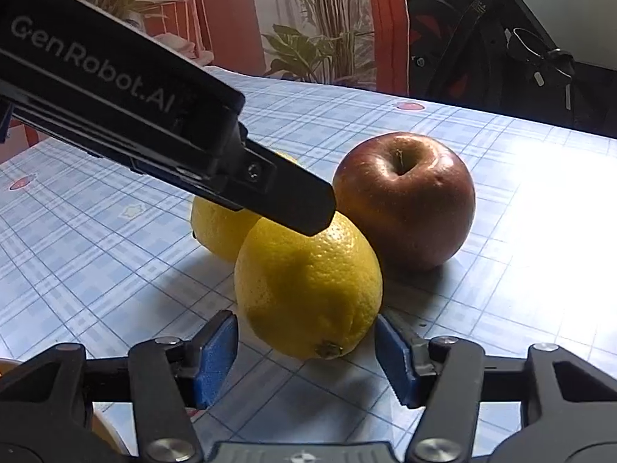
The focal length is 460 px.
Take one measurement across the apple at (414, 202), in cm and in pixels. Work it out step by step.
Physical span ~ 6.3 cm
Edges: (364, 142), (456, 252)
Span in pixels = sqrt((456 - 364)**2 + (252 - 142)**2) = 143 px
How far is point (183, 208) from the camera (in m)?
0.295
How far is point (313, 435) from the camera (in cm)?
14.7
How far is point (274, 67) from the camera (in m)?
0.987
